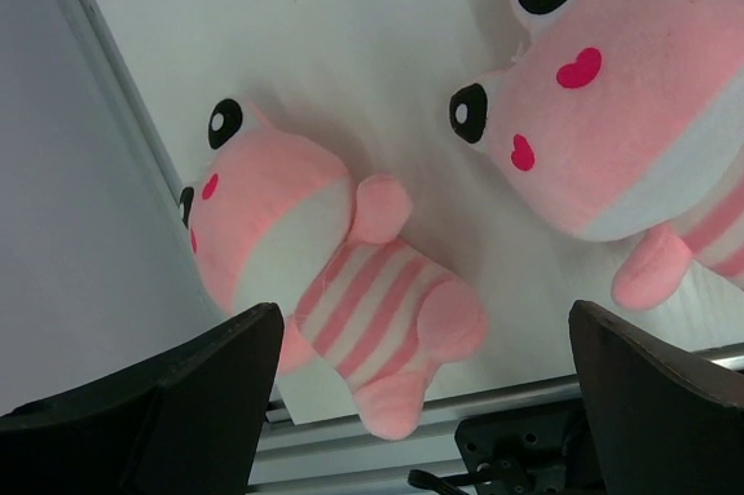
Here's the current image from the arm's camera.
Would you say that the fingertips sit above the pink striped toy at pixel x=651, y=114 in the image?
No.

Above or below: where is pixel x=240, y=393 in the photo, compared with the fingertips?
In the photo, pixel x=240, y=393 is below the fingertips.

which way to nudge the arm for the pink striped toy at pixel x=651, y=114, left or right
The pink striped toy at pixel x=651, y=114? right.

